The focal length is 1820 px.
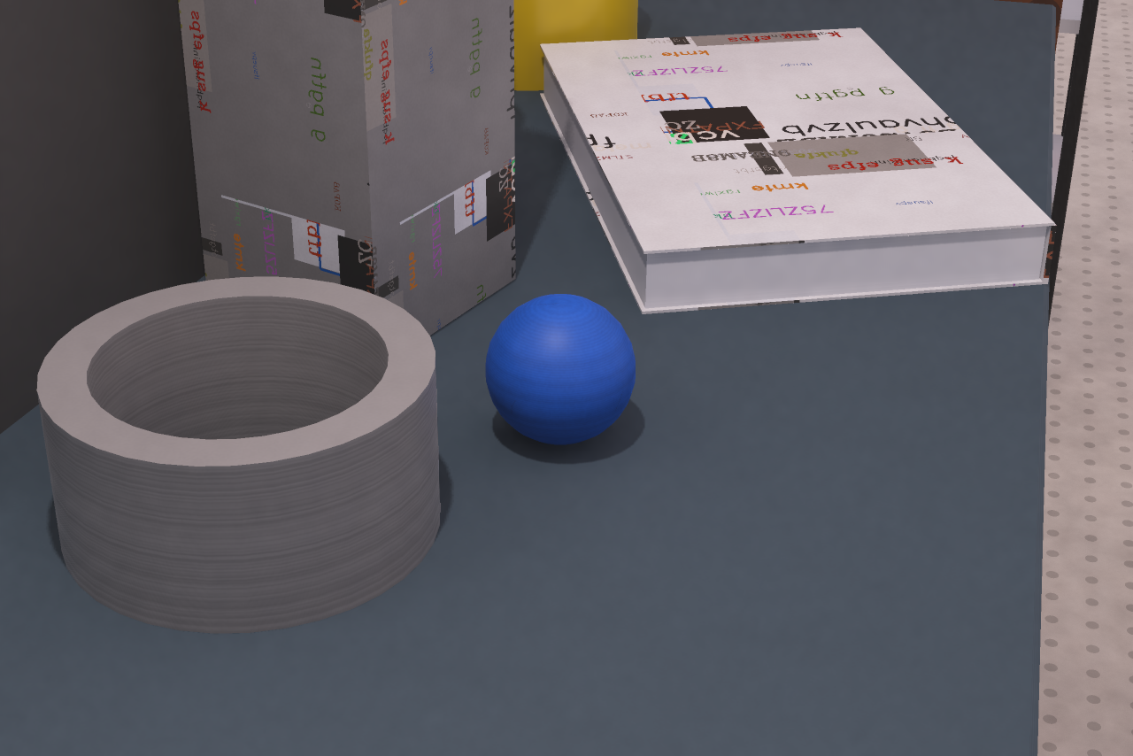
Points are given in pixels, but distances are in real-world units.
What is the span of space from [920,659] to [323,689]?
0.14 metres

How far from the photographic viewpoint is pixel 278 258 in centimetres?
56.2

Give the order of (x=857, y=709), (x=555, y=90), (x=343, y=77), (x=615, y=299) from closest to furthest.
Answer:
(x=857, y=709) → (x=343, y=77) → (x=615, y=299) → (x=555, y=90)

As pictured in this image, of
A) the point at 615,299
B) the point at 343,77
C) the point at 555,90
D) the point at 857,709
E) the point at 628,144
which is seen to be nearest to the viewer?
the point at 857,709

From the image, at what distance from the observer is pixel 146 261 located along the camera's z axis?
58.2 centimetres

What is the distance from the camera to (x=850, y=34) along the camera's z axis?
77.4 centimetres

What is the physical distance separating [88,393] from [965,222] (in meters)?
0.30

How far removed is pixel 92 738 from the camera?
410 millimetres

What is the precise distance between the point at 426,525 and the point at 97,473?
86mm

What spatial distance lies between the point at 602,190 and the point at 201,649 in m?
0.27

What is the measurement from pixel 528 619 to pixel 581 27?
1.251 ft

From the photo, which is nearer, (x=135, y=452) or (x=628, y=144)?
(x=135, y=452)

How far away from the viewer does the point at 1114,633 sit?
172.9 centimetres

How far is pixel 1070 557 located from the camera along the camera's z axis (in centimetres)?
183.9

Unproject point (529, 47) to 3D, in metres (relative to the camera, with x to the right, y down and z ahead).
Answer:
(-0.015, -0.139, 0.767)

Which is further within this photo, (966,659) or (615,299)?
(615,299)

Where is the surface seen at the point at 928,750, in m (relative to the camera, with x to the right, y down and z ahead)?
(0.081, 0.084, 0.409)

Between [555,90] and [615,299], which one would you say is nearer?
[615,299]

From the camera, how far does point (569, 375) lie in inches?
19.53

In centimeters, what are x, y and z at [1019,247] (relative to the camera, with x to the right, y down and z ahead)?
(15.2, -4.4, 61.0)

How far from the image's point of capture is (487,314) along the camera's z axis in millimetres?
594

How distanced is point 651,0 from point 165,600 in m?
0.53

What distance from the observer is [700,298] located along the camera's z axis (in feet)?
1.96
